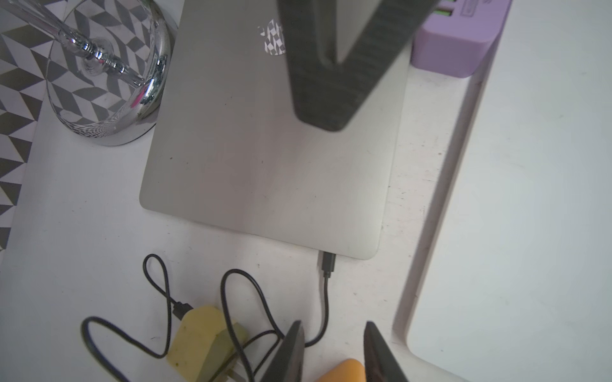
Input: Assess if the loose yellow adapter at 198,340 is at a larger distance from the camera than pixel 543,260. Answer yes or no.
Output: yes
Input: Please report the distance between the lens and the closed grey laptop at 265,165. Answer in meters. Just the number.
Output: 0.167
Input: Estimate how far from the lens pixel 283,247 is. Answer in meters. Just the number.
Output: 0.173
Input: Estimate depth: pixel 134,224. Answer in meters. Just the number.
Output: 0.207
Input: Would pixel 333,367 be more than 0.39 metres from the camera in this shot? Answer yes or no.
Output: no
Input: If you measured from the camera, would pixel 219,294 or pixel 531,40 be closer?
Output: pixel 531,40
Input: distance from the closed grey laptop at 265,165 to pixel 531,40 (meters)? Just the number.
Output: 0.192
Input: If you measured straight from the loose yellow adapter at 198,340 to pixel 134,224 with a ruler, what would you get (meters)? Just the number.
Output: 0.131
